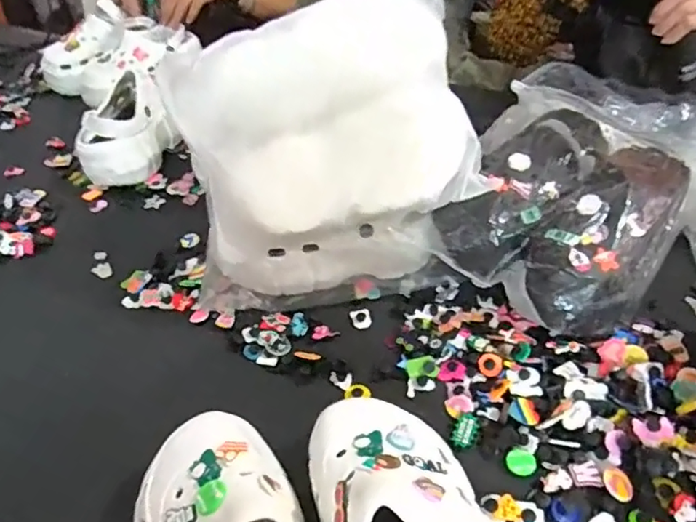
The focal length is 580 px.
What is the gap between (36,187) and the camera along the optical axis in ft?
2.858

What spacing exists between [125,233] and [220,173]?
0.304 m

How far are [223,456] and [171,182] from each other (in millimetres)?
548

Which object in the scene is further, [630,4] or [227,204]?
[630,4]

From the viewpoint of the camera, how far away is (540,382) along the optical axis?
52.9 centimetres

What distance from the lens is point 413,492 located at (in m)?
0.369

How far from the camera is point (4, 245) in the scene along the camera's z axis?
0.767 metres

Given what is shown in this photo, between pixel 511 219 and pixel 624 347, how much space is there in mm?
165

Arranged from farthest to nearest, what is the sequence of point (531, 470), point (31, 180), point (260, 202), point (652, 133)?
point (31, 180)
point (652, 133)
point (260, 202)
point (531, 470)

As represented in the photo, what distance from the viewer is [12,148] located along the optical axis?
38.38 inches

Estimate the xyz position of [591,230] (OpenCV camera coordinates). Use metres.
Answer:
(0.242, -0.028, 0.573)

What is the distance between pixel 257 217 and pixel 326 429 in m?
0.215

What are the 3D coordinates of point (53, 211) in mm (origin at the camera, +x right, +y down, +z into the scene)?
(-419, -68, 837)

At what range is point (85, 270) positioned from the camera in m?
0.720

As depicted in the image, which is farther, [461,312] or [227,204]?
[461,312]

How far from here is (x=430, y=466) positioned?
0.403m

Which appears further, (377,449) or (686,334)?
(686,334)

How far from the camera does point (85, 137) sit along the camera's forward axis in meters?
0.839

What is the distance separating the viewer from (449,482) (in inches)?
15.76

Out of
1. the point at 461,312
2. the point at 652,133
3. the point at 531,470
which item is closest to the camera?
the point at 531,470

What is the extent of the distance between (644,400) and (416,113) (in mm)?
337

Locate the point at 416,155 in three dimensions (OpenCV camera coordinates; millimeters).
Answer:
(67, -100, 571)

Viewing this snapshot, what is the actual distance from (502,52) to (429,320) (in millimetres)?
616
